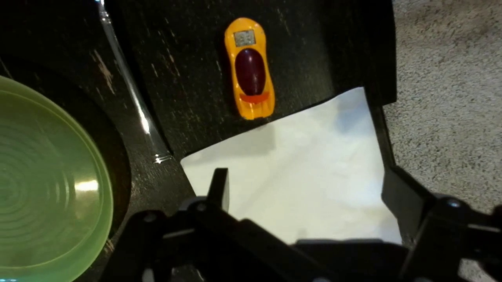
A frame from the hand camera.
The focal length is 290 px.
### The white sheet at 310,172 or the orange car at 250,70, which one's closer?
The orange car, by the look of it.

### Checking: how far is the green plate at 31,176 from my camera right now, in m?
Estimated at 0.229 m.

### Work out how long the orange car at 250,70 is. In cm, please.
Looks like 7.3 cm.

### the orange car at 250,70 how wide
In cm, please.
I'd estimate 2.7 cm.

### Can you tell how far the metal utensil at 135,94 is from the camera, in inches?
Its depth is about 8.7 in.

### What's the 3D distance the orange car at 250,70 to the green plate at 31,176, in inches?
Around 7.6 in, point to point.

